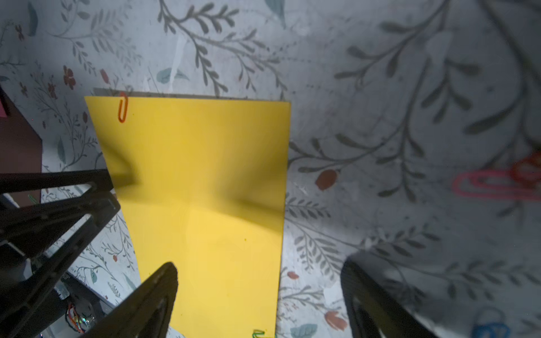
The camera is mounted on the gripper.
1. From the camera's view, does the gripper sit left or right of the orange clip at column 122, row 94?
Right.
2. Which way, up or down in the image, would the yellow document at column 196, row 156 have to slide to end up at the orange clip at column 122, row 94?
Up.
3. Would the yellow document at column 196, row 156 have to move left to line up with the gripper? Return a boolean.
False
